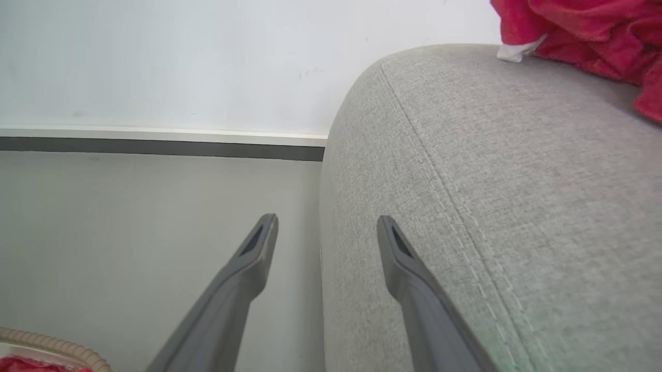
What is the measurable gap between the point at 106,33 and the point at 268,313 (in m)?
0.54

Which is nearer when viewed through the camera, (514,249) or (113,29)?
(514,249)

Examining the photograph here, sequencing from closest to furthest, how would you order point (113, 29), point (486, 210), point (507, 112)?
point (486, 210) < point (507, 112) < point (113, 29)

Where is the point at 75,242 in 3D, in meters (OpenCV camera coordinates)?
(-0.435, 0.063, 0.408)

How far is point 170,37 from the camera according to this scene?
42.3 centimetres

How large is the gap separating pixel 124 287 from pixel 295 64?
0.47 meters

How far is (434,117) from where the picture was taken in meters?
0.15

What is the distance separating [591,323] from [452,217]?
55mm

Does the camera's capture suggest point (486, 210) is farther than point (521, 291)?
Yes

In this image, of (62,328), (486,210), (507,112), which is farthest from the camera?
(62,328)

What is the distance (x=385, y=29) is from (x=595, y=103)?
0.40 meters

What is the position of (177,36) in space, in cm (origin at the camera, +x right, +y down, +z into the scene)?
(-26.5, -29.2, 42.2)

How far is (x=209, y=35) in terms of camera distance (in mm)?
425

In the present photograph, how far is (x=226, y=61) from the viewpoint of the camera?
1.505ft

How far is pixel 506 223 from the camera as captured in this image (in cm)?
9.7

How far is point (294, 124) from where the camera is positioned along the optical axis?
1.842 feet

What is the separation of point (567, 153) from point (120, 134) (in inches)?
28.40

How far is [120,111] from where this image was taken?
0.51m

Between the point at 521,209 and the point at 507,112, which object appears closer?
the point at 521,209

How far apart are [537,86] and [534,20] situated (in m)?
0.05

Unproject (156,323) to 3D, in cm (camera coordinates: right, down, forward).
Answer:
(-24.5, 16.7, 34.4)

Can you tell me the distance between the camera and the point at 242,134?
0.56 metres

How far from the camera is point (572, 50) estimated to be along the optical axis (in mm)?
159
